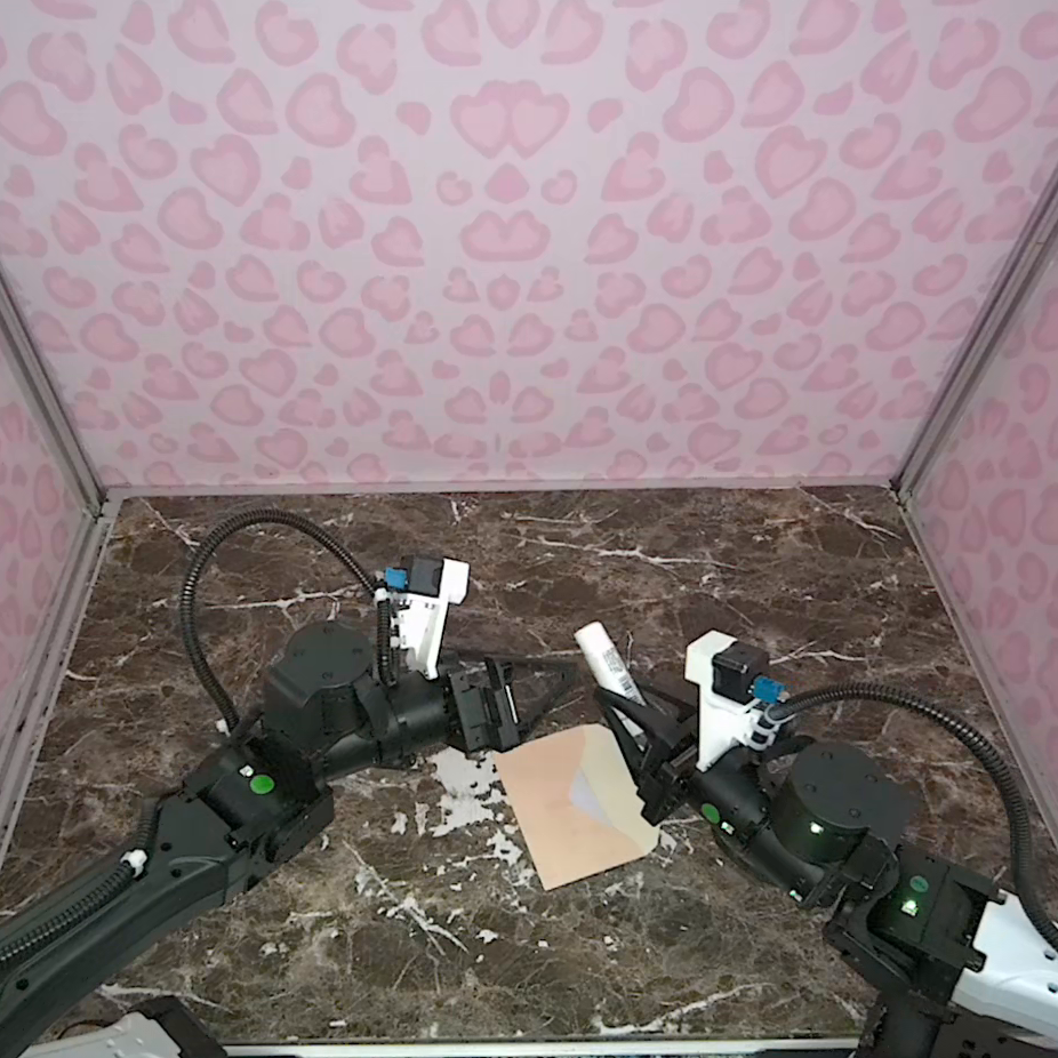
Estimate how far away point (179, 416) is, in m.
1.17
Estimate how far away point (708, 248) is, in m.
1.00
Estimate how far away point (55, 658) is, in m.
1.09
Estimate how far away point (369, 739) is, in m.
0.60
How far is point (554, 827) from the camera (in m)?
0.91
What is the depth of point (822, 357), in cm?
111.1
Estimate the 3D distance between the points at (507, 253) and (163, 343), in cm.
44.9
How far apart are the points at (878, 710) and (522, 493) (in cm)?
53.4
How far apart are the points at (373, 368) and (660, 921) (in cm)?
73.3
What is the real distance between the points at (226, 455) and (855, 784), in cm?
95.5
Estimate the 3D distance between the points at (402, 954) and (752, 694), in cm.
46.8
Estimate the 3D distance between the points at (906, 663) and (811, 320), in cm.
43.9
